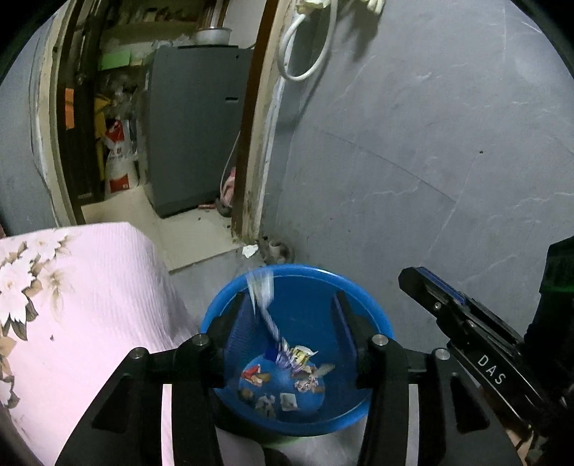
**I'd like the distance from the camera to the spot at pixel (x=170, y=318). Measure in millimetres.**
roughly 199 millimetres

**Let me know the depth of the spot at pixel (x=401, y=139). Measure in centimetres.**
roughly 46.9 centimetres

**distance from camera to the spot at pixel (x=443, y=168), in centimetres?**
roughly 40.8 centimetres

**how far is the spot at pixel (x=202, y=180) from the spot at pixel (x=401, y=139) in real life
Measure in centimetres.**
roughly 93.8 centimetres

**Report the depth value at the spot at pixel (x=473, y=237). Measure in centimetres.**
roughly 38.9 centimetres

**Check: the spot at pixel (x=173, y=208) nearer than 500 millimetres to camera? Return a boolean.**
false

